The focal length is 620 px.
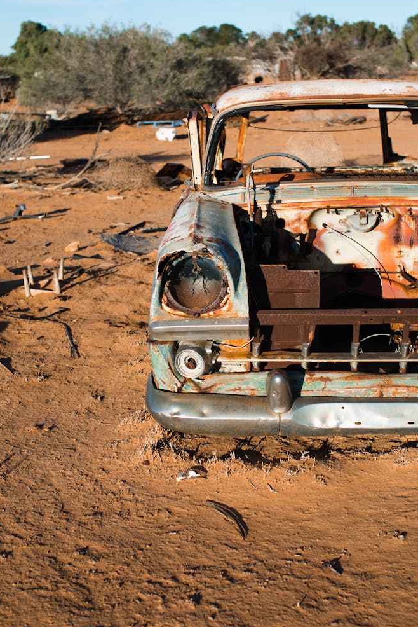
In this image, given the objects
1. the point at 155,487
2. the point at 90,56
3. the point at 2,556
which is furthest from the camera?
the point at 90,56

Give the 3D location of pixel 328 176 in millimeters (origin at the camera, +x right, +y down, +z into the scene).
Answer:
(777, -889, 4060)

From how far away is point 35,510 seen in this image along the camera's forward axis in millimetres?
2792

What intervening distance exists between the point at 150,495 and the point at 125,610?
2.30ft

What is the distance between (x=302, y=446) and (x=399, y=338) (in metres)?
0.92

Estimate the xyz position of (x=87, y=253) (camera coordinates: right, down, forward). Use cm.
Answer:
(-140, -70, 721)

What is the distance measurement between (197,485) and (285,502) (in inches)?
16.4

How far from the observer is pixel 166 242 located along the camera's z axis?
2997 millimetres

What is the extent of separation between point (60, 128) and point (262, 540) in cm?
2030

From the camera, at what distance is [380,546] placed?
2.46 metres

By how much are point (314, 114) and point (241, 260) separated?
16.5 meters

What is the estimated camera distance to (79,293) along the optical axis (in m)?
5.79

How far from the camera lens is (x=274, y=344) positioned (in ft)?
9.99

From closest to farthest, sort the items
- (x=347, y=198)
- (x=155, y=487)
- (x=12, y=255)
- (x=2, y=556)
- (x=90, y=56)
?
1. (x=2, y=556)
2. (x=155, y=487)
3. (x=347, y=198)
4. (x=12, y=255)
5. (x=90, y=56)

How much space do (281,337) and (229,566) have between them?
1.10 meters

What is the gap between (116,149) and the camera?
53.5ft

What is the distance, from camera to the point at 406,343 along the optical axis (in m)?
2.81

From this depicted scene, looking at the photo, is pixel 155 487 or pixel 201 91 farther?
pixel 201 91

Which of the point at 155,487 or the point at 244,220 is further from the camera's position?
the point at 244,220

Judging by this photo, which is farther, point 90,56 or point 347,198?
point 90,56

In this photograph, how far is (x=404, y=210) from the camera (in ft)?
11.7

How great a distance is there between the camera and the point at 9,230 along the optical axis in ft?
27.7

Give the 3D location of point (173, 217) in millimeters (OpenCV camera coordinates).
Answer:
(-202, -546, 3558)
